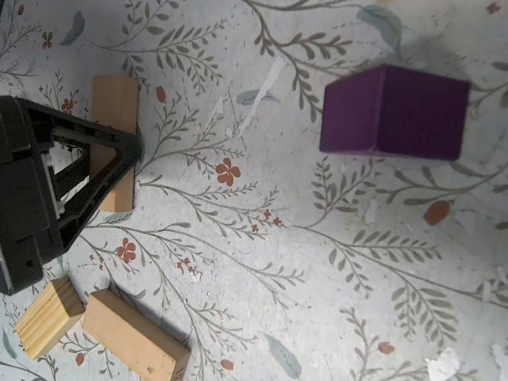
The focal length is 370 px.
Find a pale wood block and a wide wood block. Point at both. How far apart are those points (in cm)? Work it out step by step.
Pale wood block: at (135, 340), depth ≈ 22.0 cm
Wide wood block: at (113, 101), depth ≈ 21.3 cm
Gap across the image ≈ 13.3 cm
Depth gap = 22.0 − 21.3 = 0.7 cm
Distance = √(gap across the image² + depth gap²) = √(13.3² + 0.7²) = 13.3 cm
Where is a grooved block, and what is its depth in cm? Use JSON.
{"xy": [52, 315], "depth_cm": 25.6}
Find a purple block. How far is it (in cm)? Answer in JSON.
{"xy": [395, 112], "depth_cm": 13.4}
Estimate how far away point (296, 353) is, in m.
0.19
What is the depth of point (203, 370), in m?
0.21
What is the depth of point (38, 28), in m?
0.26
